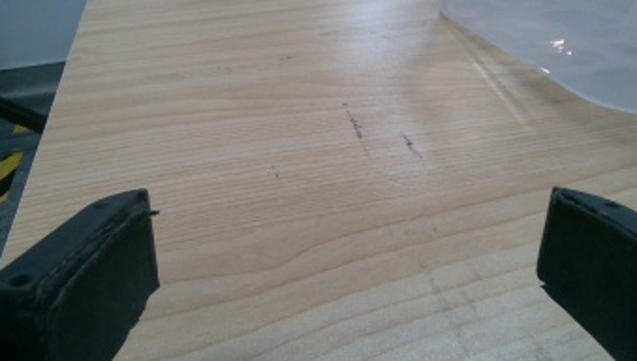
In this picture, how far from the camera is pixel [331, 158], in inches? 9.6 inches.
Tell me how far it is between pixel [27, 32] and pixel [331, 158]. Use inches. 61.7 inches.
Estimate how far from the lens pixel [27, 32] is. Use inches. 52.9 inches.
